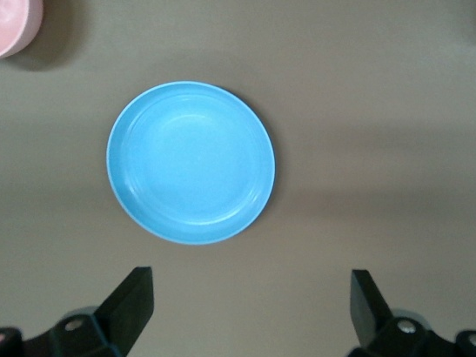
what's the in-plane offset to the blue plate located at 191,158 from the tool tip's line
Give it in millimetres.
Answer: 93 mm to the left; 26 mm up
How far forward, along the gripper's axis, is the blue plate located at 191,158 from the tips of the jaws (millimetres)?
Answer: 256 mm
